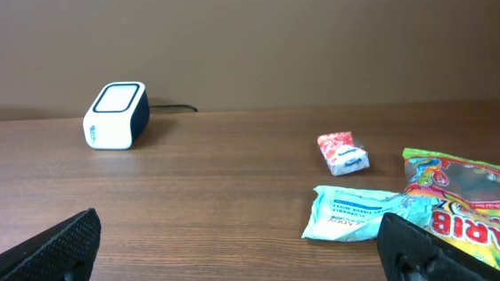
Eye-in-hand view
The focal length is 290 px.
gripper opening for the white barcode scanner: 11 cm
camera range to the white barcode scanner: 50 cm
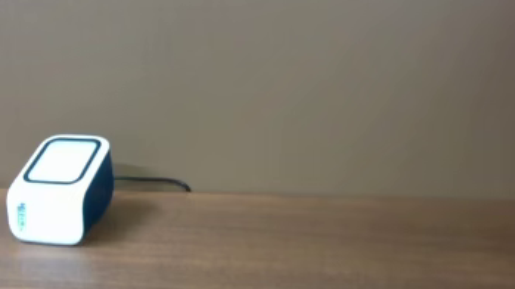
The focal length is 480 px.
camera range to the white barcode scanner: 51 cm
